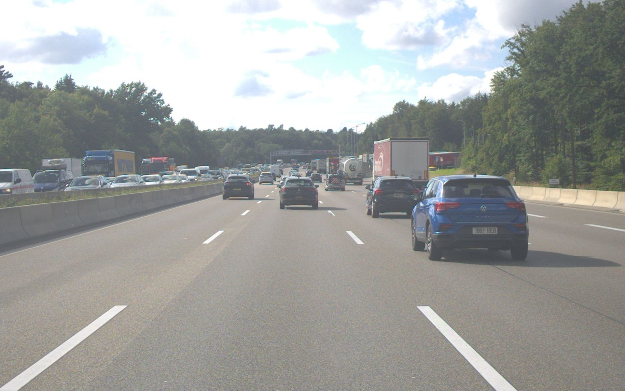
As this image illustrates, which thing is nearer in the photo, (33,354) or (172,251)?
(33,354)

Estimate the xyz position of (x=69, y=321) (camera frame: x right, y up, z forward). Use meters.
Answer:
(-2.52, -1.35, 11.68)

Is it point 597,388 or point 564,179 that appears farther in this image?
point 564,179

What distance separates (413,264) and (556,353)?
9.37 m

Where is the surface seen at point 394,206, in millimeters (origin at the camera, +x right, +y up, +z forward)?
(2909, -529, 38879)

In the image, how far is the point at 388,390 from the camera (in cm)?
782

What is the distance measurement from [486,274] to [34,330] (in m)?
8.39

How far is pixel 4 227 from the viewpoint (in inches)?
939

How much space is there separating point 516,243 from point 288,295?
5407 mm

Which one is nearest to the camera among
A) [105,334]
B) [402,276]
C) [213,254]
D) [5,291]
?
[105,334]

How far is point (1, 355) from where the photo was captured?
954 cm

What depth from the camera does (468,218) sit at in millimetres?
18384

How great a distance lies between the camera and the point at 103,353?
964 centimetres

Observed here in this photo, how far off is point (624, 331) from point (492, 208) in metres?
7.31

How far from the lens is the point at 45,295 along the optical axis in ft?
47.0

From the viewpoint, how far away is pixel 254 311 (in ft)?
41.4

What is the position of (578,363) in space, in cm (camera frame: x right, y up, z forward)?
(221, -140, 919)

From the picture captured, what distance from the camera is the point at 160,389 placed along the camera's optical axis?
26.4ft

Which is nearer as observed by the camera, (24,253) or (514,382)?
(514,382)

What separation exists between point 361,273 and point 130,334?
24.0 feet

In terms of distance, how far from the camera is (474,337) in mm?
10522

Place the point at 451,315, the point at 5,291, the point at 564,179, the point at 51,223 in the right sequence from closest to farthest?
the point at 451,315, the point at 5,291, the point at 51,223, the point at 564,179

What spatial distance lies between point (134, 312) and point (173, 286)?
2782 millimetres
